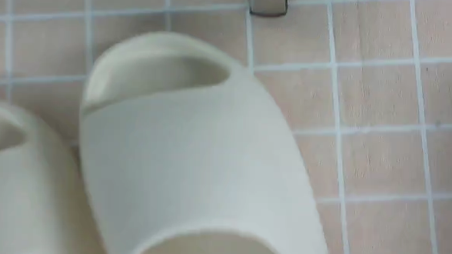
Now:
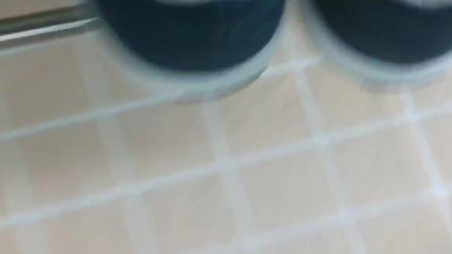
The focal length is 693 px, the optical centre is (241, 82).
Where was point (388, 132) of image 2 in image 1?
out of view
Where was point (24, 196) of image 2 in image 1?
[336, 55]
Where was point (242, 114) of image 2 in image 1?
out of view
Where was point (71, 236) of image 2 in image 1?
[367, 93]
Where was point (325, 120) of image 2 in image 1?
out of view
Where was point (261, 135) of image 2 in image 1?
out of view
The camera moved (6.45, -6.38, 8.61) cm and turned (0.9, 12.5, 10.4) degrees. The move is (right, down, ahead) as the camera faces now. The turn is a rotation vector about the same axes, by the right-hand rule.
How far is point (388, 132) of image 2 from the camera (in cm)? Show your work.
In image 1: out of view, so can't triangulate
Estimated depth ≈ 34.3 cm
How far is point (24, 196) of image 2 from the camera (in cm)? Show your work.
In image 1: (336, 55)
Lens distortion: small
With the camera's turn undone = (336, 55) rotated by (-0.9, -12.5, -10.4) degrees = (179, 63)
Disparity in x = 179 - 24 = 155 px
Pixels from centre = 179 - 241 = -62 px
Depth = (focal length · move right - pixels from centre · move ahead) / disparity = (693 · 6.45 - (-62) · 8.61) / 155 = (4469.85 - (-533.82)) / 155 = 5003.67 / 155 = 32.3 cm
